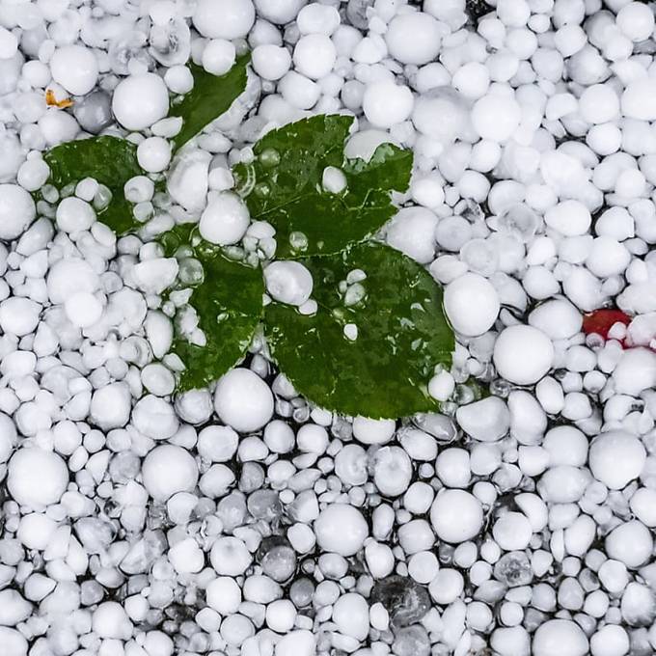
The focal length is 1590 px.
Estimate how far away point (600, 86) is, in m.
0.399
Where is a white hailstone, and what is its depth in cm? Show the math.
Position in the image: (243, 400)
Opposite edges: (228, 371), (258, 429)
Size in pixels = sqrt((258 - 228)**2 + (429 - 371)**2) = 65 px
Actual size ~ 1.6 cm
Distance from the camera = focal length * actual size / size in pixels = 1590 * 1.6 / 65 = 39.1 cm
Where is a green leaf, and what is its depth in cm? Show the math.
Position in the image: (378, 341)
Opposite edges: (276, 358), (442, 315)
Size in pixels = sqrt((442 - 276)**2 + (358 - 315)**2) = 171 px
Actual size ~ 4.1 cm
Distance from the camera = focal length * actual size / size in pixels = 1590 * 4.1 / 171 = 38.1 cm
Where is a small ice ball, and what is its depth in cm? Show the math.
Position in the image: (471, 304)
Opposite edges: (466, 273), (476, 336)
Size in pixels = sqrt((476 - 466)**2 + (336 - 273)**2) = 64 px
Actual size ~ 1.5 cm
Distance from the camera = focal length * actual size / size in pixels = 1590 * 1.5 / 64 = 37.3 cm
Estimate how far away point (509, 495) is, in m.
0.382
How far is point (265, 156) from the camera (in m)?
0.380
